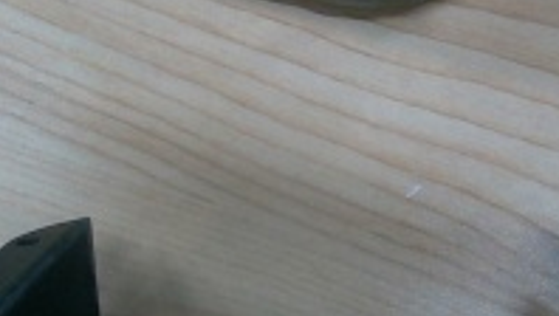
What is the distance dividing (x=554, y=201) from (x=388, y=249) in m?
0.033

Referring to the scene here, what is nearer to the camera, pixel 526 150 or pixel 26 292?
pixel 26 292

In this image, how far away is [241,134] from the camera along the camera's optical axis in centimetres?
12.3

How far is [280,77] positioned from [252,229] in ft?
0.119

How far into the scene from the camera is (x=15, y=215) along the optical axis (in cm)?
11.3

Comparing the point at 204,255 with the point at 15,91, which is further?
the point at 15,91

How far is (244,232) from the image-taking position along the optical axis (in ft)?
0.362

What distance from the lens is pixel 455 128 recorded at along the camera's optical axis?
0.404ft

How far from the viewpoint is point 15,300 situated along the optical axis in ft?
0.215

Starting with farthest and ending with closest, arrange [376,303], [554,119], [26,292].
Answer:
[554,119] → [376,303] → [26,292]

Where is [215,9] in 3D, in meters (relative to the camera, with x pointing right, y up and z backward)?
(-0.014, 0.033, -0.142)

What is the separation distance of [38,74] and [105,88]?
16 mm

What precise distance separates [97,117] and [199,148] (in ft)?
0.073

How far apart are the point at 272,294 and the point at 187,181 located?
2.8 cm

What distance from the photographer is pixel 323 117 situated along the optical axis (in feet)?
0.410

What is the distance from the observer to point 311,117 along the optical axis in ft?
0.410

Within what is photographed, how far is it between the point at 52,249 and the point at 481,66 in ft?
0.314

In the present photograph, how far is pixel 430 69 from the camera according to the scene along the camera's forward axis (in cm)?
13.2

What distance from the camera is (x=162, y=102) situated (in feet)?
0.418

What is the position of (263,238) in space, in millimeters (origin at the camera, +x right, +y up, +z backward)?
(-3, -15, -110)

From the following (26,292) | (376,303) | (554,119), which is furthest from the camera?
(554,119)

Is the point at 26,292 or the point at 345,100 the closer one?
the point at 26,292

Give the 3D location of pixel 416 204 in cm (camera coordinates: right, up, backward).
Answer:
(2.5, -0.9, -11.3)
